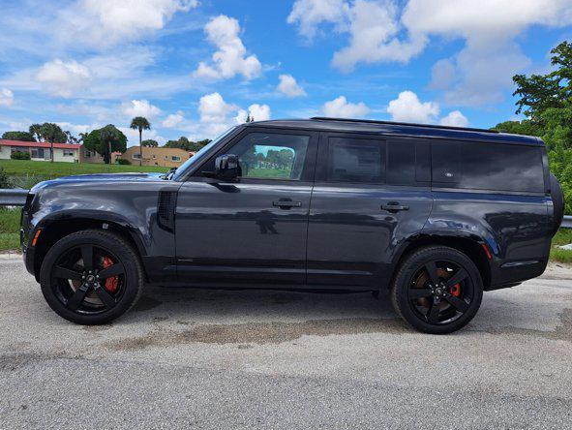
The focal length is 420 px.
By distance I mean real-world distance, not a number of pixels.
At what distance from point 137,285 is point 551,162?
1110cm

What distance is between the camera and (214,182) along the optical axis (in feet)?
12.0

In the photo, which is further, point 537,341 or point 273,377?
point 537,341

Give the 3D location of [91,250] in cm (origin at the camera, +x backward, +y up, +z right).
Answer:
(-360, -30, -164)

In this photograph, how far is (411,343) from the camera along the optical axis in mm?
3554

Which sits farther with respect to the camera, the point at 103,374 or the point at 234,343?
the point at 234,343

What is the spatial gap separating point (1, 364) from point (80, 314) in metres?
0.78

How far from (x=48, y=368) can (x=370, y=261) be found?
8.34 ft

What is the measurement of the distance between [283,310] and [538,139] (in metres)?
2.91

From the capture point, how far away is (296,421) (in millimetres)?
2376

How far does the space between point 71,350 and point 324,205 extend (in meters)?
2.26

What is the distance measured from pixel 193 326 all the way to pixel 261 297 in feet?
3.48

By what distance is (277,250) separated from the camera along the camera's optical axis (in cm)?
363

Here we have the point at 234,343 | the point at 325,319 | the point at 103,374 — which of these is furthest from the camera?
the point at 325,319

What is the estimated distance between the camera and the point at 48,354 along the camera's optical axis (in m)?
3.07

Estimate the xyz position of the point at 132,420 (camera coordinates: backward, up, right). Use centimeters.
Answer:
(-233, -113, -84)

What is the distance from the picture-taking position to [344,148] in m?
3.74

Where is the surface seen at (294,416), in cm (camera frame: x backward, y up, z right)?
(-242, -116, 5)

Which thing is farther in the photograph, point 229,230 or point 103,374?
point 229,230

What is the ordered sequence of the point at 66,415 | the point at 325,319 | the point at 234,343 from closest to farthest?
1. the point at 66,415
2. the point at 234,343
3. the point at 325,319

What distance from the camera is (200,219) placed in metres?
3.60

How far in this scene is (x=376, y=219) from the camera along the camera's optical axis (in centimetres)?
363

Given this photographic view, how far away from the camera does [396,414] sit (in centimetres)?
248
